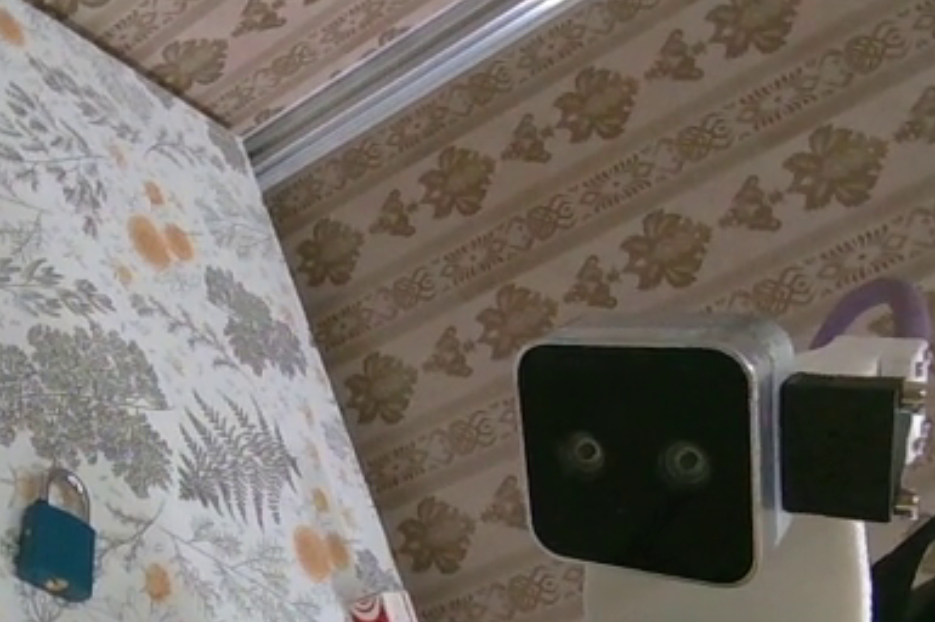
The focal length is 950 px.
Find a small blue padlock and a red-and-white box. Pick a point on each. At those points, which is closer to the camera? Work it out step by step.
Small blue padlock: at (54, 560), depth ≈ 41.9 cm
Red-and-white box: at (384, 620), depth ≈ 65.3 cm
Depths: 41.9 < 65.3
Closer: small blue padlock
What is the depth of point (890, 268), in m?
0.692
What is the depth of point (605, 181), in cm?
78.7
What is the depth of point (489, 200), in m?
0.830
